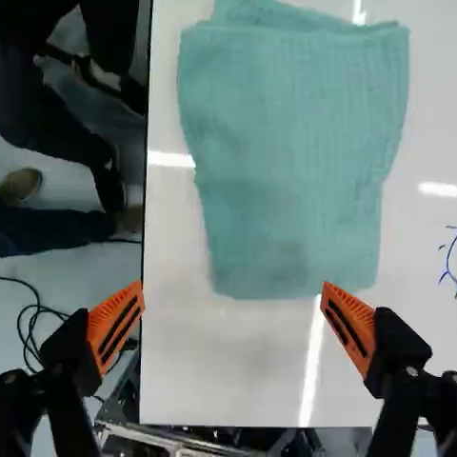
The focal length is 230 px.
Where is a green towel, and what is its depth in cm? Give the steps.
Location: (292, 94)
Endpoints: (189, 149), (396, 149)
Apparent size = 396 − 189 = 207 px
True size ≈ 17.8 cm
Distance = focal length × true size / apparent size = 230 × 17.8 / 207 = 19.8 cm
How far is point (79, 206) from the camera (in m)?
0.95
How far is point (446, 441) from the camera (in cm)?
8.8
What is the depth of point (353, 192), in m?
0.20
